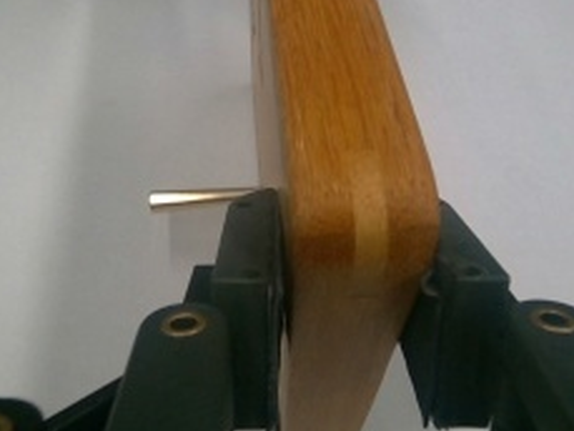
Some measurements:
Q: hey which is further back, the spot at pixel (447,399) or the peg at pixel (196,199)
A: the peg at pixel (196,199)
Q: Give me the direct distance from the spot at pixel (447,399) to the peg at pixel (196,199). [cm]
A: around 15.6 cm
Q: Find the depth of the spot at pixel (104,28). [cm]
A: around 26.4 cm
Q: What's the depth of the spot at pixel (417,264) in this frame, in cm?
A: around 7.8 cm
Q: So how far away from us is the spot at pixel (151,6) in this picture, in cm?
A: around 27.8 cm
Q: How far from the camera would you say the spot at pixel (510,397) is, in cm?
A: around 7.1 cm
